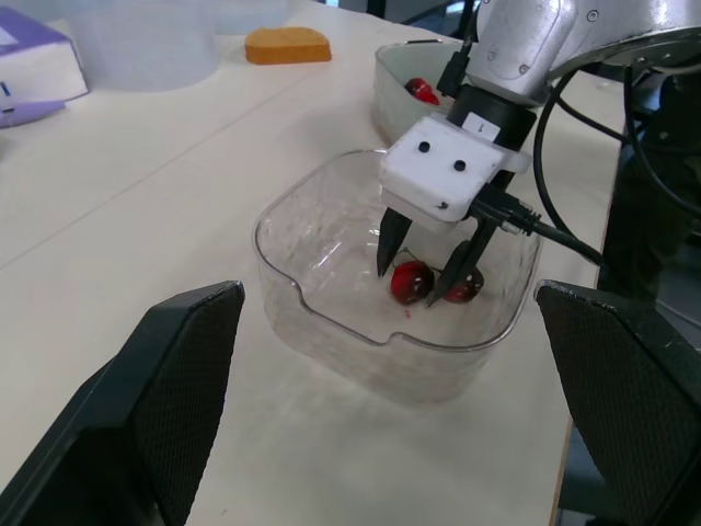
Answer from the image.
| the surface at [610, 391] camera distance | 2.9in |
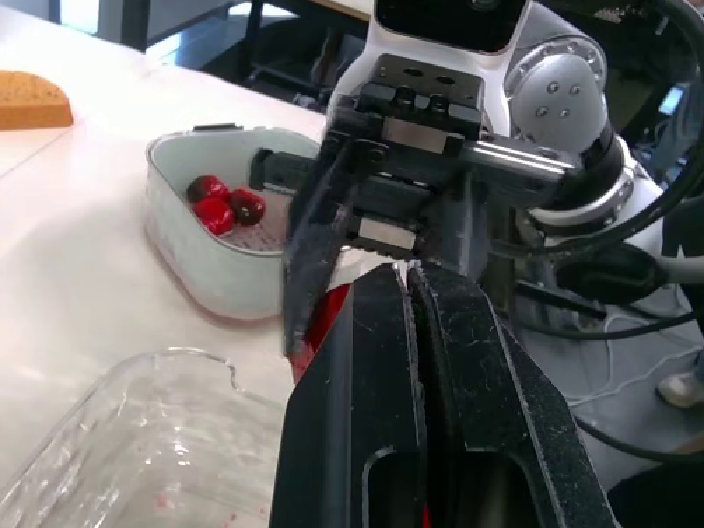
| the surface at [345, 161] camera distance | 6.0in |
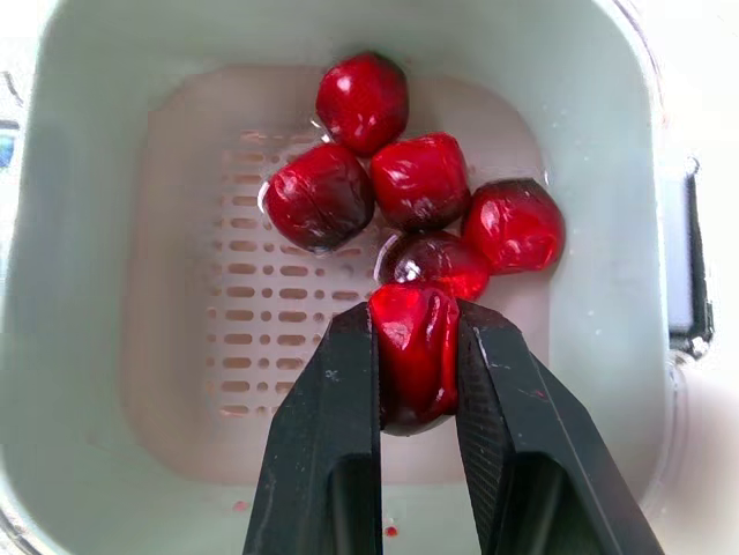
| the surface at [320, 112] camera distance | 5.4in |
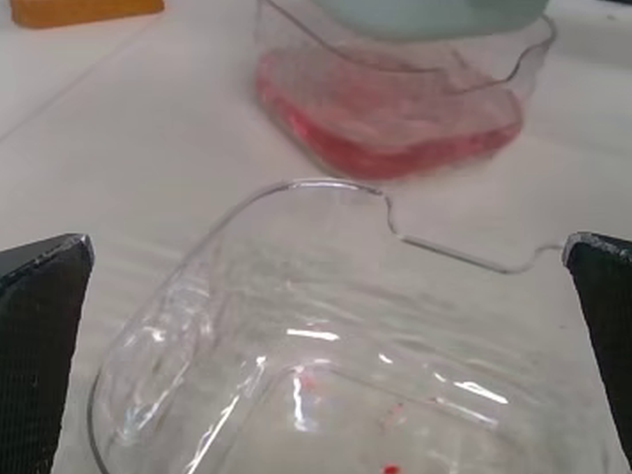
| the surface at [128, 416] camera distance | 9.8in |
